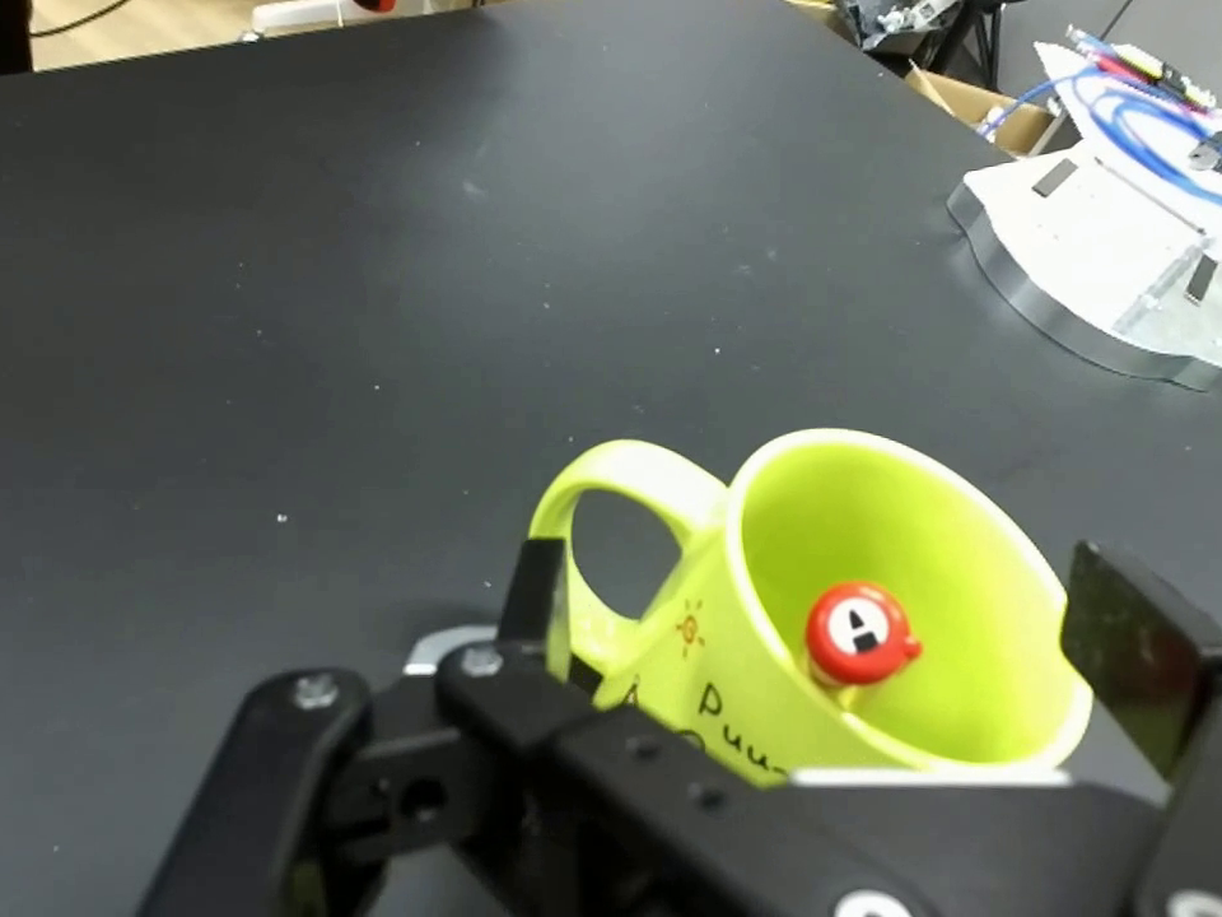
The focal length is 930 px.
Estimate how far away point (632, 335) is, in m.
0.372
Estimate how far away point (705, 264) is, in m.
0.427
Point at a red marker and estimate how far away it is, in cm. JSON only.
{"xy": [862, 641], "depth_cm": 15.9}
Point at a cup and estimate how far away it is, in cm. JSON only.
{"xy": [844, 511], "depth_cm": 23.0}
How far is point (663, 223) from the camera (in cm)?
43.7
